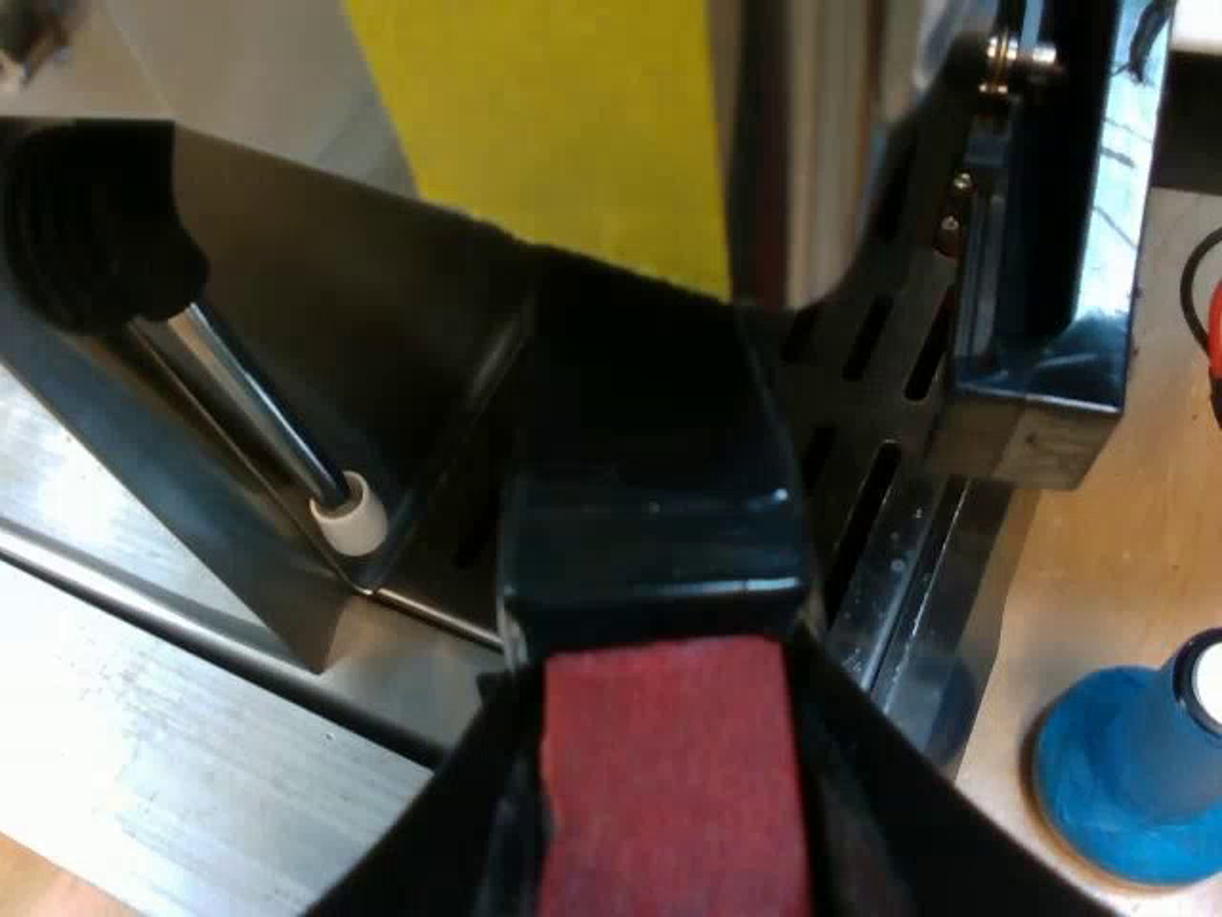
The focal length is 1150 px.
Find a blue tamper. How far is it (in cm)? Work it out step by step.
Location: (1127, 774)
Edge pixels: (1125, 667), (1125, 879)
Apparent size = 879 − 667 = 212 px
Real size ≈ 4.9 cm
Depth = focal length × real size ÷ apparent size = 1150 × 4.9 ÷ 212 = 26.6 cm
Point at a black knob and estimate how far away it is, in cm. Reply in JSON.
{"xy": [86, 230], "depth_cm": 14.7}
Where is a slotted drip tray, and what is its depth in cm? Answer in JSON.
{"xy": [869, 392], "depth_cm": 27.1}
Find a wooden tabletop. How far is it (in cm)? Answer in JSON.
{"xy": [1127, 535], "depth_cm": 30.8}
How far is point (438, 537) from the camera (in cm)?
26.1
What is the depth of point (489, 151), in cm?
8.2
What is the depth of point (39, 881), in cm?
28.9
